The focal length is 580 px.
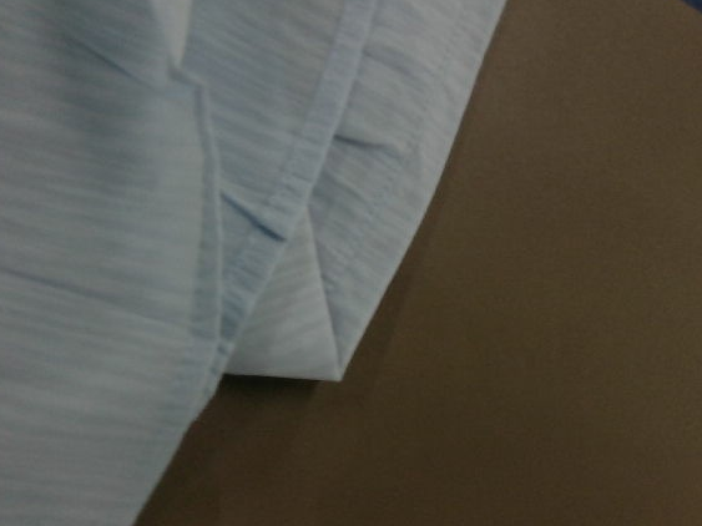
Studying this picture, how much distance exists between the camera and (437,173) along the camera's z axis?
0.176 meters

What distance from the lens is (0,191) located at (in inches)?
5.59

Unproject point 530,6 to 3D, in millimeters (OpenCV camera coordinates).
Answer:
(58, -83, 185)

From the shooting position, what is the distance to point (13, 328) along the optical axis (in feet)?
0.467

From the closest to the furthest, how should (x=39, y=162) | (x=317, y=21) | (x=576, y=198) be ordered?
(x=39, y=162) < (x=317, y=21) < (x=576, y=198)

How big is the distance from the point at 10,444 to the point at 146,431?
31mm

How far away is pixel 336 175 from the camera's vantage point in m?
0.168

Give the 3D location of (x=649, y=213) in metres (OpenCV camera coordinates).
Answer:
(0.104, -0.017, 0.199)

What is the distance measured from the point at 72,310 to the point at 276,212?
57 millimetres

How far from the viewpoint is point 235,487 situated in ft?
0.522

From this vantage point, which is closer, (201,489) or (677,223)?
(201,489)

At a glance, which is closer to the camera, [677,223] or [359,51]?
[359,51]

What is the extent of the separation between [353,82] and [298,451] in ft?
0.353

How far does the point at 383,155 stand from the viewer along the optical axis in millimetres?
171

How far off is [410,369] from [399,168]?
0.199ft

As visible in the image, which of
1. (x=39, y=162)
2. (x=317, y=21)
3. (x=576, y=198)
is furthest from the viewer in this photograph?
(x=576, y=198)

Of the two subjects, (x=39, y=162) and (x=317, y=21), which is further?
(x=317, y=21)

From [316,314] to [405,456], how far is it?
5.3 centimetres

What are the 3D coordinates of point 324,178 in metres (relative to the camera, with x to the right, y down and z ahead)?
(-0.008, -0.024, 0.166)

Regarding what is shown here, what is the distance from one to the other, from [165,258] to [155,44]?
0.056 metres

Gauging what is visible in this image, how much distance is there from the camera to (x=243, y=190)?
159 mm

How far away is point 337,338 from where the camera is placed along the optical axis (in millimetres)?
165

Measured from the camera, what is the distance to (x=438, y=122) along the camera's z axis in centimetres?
17.6
